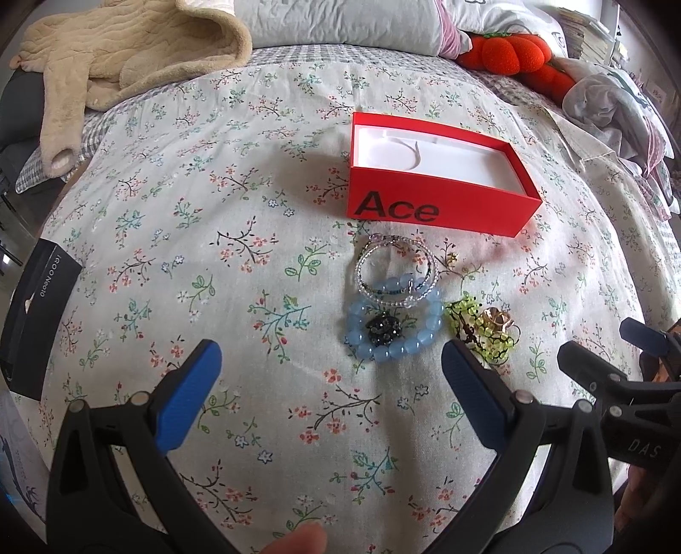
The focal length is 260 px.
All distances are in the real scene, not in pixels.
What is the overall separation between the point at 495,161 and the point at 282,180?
0.734ft

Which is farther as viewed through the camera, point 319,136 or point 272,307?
point 319,136

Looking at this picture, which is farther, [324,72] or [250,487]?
[324,72]

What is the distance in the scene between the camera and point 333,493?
4.61 inches

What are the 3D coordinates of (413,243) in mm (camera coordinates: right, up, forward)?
(69, 21, 208)

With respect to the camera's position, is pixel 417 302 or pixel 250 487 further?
pixel 417 302

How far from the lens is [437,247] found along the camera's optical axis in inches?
8.12

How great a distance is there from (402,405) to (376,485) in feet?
0.187

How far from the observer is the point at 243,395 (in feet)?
0.501

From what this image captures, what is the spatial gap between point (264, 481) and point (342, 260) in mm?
173

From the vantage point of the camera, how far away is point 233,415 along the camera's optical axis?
0.471 ft

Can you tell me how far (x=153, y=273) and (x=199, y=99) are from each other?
1.190 ft

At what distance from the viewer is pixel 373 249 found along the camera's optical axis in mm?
210

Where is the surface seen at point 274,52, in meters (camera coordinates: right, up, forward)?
(-0.133, 0.527, 0.467)

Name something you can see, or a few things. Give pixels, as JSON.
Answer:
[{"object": "clear bead bracelet", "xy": [397, 269]}, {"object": "black phone box", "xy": [38, 314]}, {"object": "orange plush", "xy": [507, 53]}, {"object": "beige fleece garment", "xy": [124, 50]}, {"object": "blue bead bracelet", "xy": [394, 328]}]

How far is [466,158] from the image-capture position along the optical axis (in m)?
0.221

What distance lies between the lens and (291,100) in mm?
359

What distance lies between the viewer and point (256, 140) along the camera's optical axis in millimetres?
302
